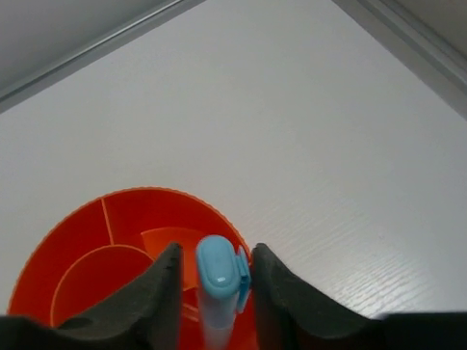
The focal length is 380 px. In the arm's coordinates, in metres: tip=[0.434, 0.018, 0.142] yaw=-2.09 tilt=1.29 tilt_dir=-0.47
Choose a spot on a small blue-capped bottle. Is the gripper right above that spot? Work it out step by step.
Small blue-capped bottle: at (222, 268)
Spot straight below the gripper: (217, 253)
Error right in the image: about 0.005 m
Error up in the image: about -0.011 m
Image right, in the arm's axes = (cos(yaw), sin(yaw)) = (cos(-2.09), sin(-2.09)) = (-0.496, -0.868)
Image up, in the arm's axes = (-sin(yaw), cos(yaw)) = (0.868, -0.496)
Move = error right * image right + error up * image up = 0.005 * (-0.496, -0.868) + (-0.011) * (0.868, -0.496) = (-0.012, 0.001) m
Goal = tip + move = (0.434, 0.018) + (-0.012, 0.001) = (0.422, 0.019) m
Length of the move = sqrt((-0.012)^2 + 0.001^2) = 0.012 m
Lined up (within 0.02 m)? 0.012 < 0.02, so yes
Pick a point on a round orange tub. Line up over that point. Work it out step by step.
Round orange tub: at (122, 229)
Spot straight below the gripper: (217, 253)
Error right in the image: about -0.081 m
Error up in the image: about 0.046 m
Image right, in the arm's axes = (cos(yaw), sin(yaw)) = (cos(-2.09), sin(-2.09)) = (-0.496, -0.868)
Image up, in the arm's axes = (-sin(yaw), cos(yaw)) = (0.868, -0.496)
Move = error right * image right + error up * image up = -0.081 * (-0.496, -0.868) + 0.046 * (0.868, -0.496) = (0.080, 0.047) m
Goal = tip + move = (0.434, 0.018) + (0.080, 0.047) = (0.514, 0.065) m
Length of the move = sqrt(0.080^2 + 0.047^2) = 0.093 m
Lined up before the move (within 0.02 m)? 0.093 >= 0.02, so no
